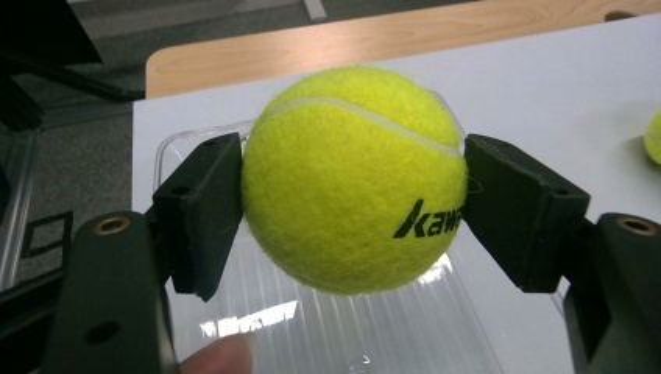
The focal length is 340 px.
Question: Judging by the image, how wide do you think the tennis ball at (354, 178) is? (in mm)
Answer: I'd put it at 54 mm.

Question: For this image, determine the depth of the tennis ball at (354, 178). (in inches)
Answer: It's roughly 2.6 in from the lens.

